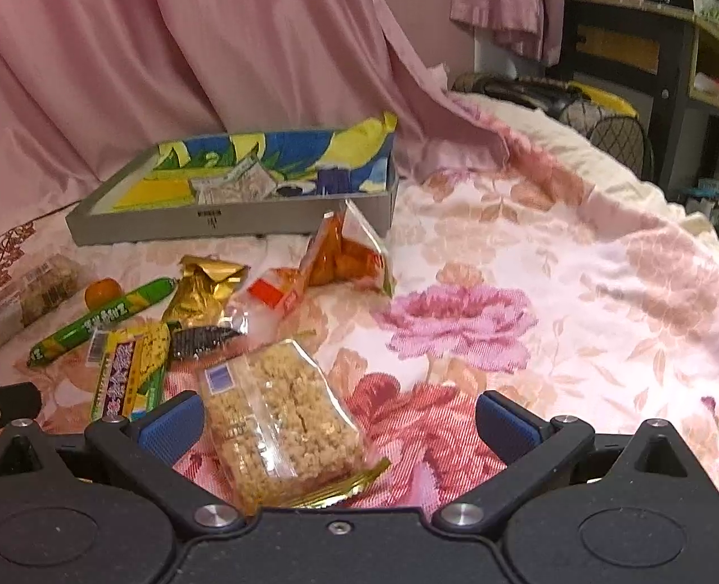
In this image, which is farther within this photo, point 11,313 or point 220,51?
point 220,51

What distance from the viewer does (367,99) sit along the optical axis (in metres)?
0.54

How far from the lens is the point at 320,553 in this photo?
49mm

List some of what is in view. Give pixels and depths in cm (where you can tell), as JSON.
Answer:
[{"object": "dark wooden shelf", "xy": [672, 57]}, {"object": "rice-crisp packet", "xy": [279, 417], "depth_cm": 21.9}, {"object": "tray", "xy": [234, 223], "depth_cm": 37.0}, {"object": "red-and-clear wrapper", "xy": [273, 296]}, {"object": "orange snack bag", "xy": [346, 254], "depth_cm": 31.1}]

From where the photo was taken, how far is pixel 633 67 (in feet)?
1.93

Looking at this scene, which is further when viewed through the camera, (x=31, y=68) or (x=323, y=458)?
(x=31, y=68)

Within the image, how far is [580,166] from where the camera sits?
0.39 m

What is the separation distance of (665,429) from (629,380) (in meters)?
0.21

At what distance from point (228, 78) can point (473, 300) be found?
0.45 m

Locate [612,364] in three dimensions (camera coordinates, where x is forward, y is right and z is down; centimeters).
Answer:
(25.7, 18.1, 5.1)

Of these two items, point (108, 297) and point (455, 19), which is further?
point (455, 19)

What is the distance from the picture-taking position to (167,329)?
0.26 metres

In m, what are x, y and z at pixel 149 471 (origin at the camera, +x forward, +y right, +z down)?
(0.064, -0.038, 0.033)

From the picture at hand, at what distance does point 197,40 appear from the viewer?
0.46 metres

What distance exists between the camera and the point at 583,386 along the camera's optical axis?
24.4 cm

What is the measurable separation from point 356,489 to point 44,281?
31.0 cm

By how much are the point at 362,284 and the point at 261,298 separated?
77 millimetres

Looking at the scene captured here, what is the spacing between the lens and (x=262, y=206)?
36.0cm
